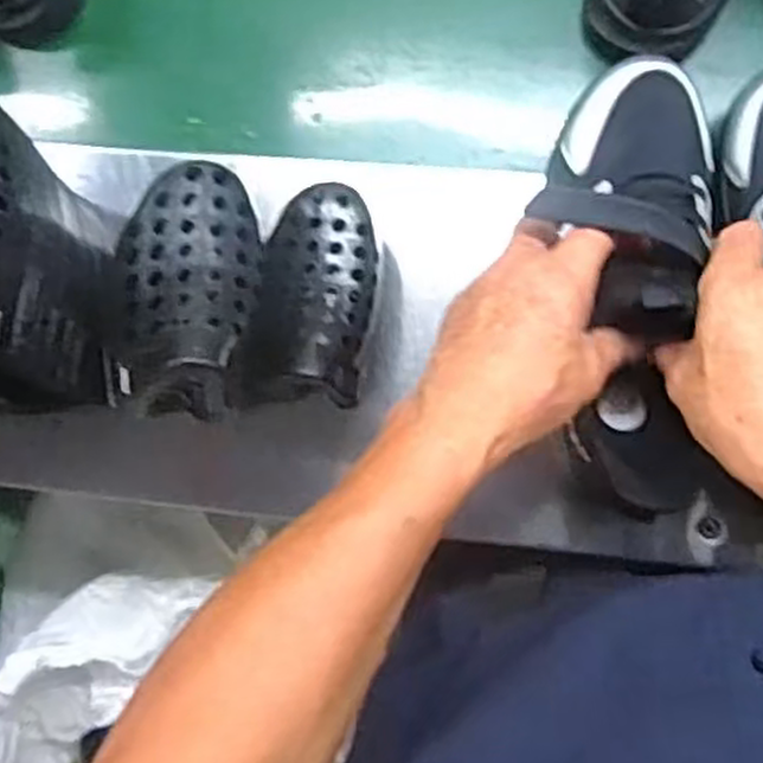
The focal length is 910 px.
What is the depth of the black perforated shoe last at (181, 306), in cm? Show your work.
Endpoints: (195, 160), (179, 413)
Physical span ≈ 12.6 cm
Span in pixels = sqrt((195 - 179)^2 + (413 - 160)^2) = 254 px
Distance from the camera = focal length * physical span / span in pixels = 910 * 12.6 / 254 = 45.1 cm
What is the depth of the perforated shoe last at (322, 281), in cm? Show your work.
Endpoints: (328, 182), (302, 399)
Physical span ≈ 12.1 cm
Span in pixels = sqrt((328 - 302)^2 + (399 - 182)^2) = 219 px
Distance from the camera = focal length * physical span / span in pixels = 910 * 12.1 / 219 = 50.3 cm
